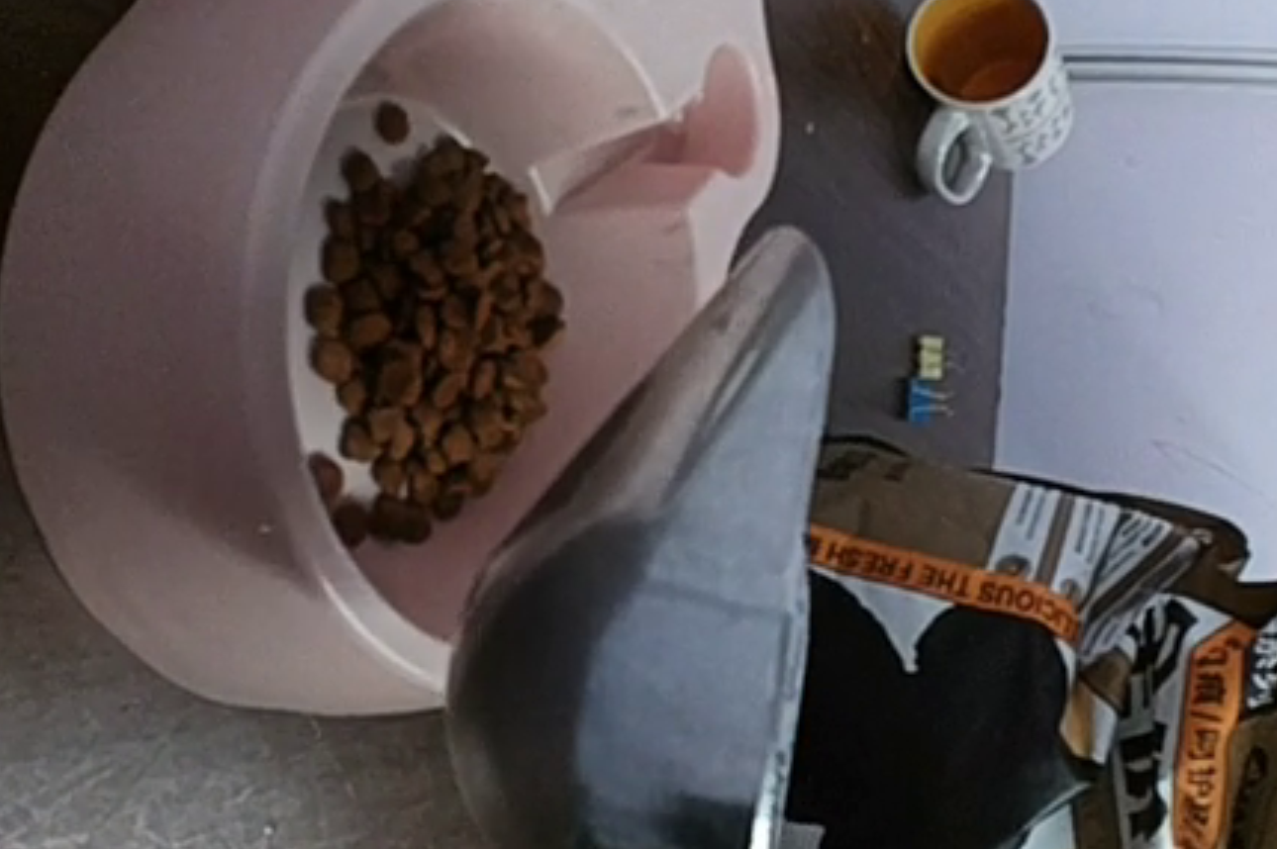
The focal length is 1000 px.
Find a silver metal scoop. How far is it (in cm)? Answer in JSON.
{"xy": [628, 669], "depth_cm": 7.8}
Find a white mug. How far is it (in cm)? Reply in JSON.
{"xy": [984, 51], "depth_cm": 56.7}
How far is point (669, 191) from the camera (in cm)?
22.8
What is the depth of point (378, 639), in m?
0.144
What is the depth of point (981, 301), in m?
0.785
